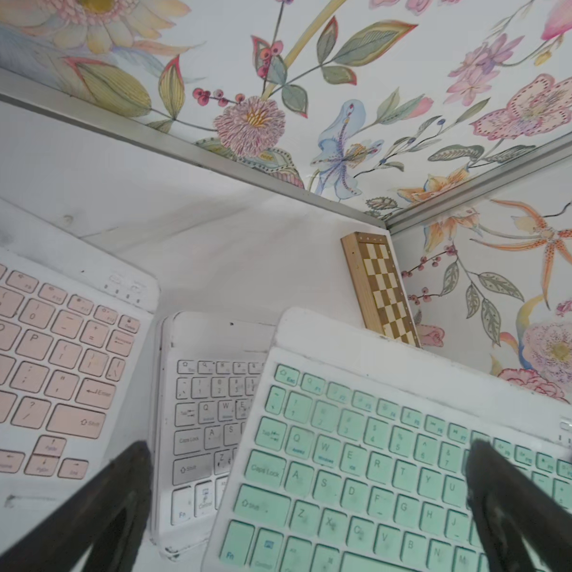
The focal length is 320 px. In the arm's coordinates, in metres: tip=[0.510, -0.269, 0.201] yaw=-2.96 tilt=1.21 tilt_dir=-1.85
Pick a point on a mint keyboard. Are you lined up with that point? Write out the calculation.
Mint keyboard: at (345, 495)
Where the gripper would land, going straight down: (88, 470)
Gap right in the picture ≈ 0.073 m
Gap up in the picture ≈ -0.011 m
Picture right, in the arm's axes = (cos(yaw), sin(yaw)) = (cos(-2.96), sin(-2.96)) = (-0.984, -0.181)
Picture up, in the arm's axes = (-sin(yaw), cos(yaw)) = (0.181, -0.984)
Move = gap right × picture right + gap up × picture up = 0.073 × (-0.984, -0.181) + (-0.011) × (0.181, -0.984) = (-0.074, -0.002) m
Target = tip + move = (0.510, -0.269) + (-0.074, -0.002) = (0.436, -0.271) m
Distance to move = √((-0.074)² + (-0.002)²) = 0.074 m
Lined up (within 0.02 m)? 0.074 ≥ 0.02, so no
